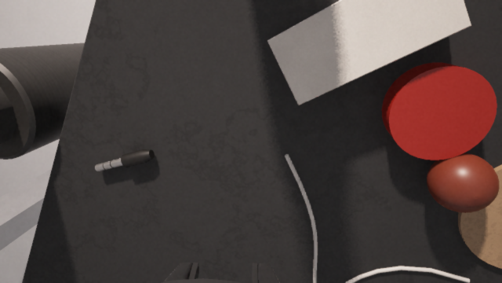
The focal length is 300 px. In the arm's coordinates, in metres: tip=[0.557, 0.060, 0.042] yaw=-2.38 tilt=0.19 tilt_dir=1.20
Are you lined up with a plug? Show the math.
Plug: pixel (128, 159)
Where the gripper would land: (264, 156)
Offset right in the image ≈ -0.109 m
Offset up in the image ≈ -0.008 m
Image right, in the arm's axes = (cos(yaw), sin(yaw)) = (cos(-2.38), sin(-2.38)) = (-0.724, -0.690)
Image up, in the arm's axes = (-sin(yaw), cos(yaw)) = (0.690, -0.724)
Move = offset right × image right + offset up × image up = -0.109 × (-0.724, -0.690) + (-0.008) × (0.690, -0.724) = (0.073, 0.081) m
Target = tip + move = (0.557, 0.060) + (0.073, 0.081) = (0.630, 0.141) m
Length of the move = √(0.073² + 0.081²) = 0.109 m
Lined up (within 0.02 m)? 0.109 ≥ 0.02, so no
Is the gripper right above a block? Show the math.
Block: pixel (360, 40)
Where the gripper would land: (264, 156)
Offset right in the image ≈ 0.055 m
Offset up in the image ≈ 0.087 m
Image right, in the arm's axes = (cos(yaw), sin(yaw)) = (cos(-2.38), sin(-2.38)) = (-0.724, -0.690)
Image up, in the arm's axes = (-sin(yaw), cos(yaw)) = (0.690, -0.724)
Move = offset right × image right + offset up × image up = 0.055 × (-0.724, -0.690) + 0.087 × (0.690, -0.724) = (0.020, -0.101) m
Target = tip + move = (0.557, 0.060) + (0.020, -0.101) = (0.577, -0.041) m
Length of the move = √(0.020² + (-0.101)²) = 0.103 m
Lined up (within 0.02 m)? 0.103 ≥ 0.02, so no
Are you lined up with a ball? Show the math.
Ball: pixel (463, 183)
Where the gripper would land: (264, 156)
Offset right in the image ≈ 0.123 m
Offset up in the image ≈ 0.009 m (measured in the arm's xy plane; from this camera angle, the point appears below the landing spot)
Image right, in the arm's axes = (cos(yaw), sin(yaw)) = (cos(-2.38), sin(-2.38)) = (-0.724, -0.690)
Image up, in the arm's axes = (-sin(yaw), cos(yaw)) = (0.690, -0.724)
Move = offset right × image right + offset up × image up = 0.123 × (-0.724, -0.690) + 0.009 × (0.690, -0.724) = (-0.083, -0.091) m
Target = tip + move = (0.557, 0.060) + (-0.083, -0.091) = (0.474, -0.031) m
Length of the move = √((-0.083)² + (-0.091)²) = 0.123 m
Lined up (within 0.02 m)? 0.123 ≥ 0.02, so no
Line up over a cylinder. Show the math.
Cylinder: pixel (438, 110)
Where the gripper would land: (264, 156)
Offset right in the image ≈ 0.106 m
Offset up in the image ≈ 0.048 m
Image right, in the arm's axes = (cos(yaw), sin(yaw)) = (cos(-2.38), sin(-2.38)) = (-0.724, -0.690)
Image up, in the arm's axes = (-sin(yaw), cos(yaw)) = (0.690, -0.724)
Move = offset right × image right + offset up × image up = 0.106 × (-0.724, -0.690) + 0.048 × (0.690, -0.724) = (-0.044, -0.108) m
Target = tip + move = (0.557, 0.060) + (-0.044, -0.108) = (0.513, -0.048) m
Length of the move = √((-0.044)² + (-0.108)²) = 0.117 m
Lined up before the move (within 0.02 m)? 0.117 ≥ 0.02, so no
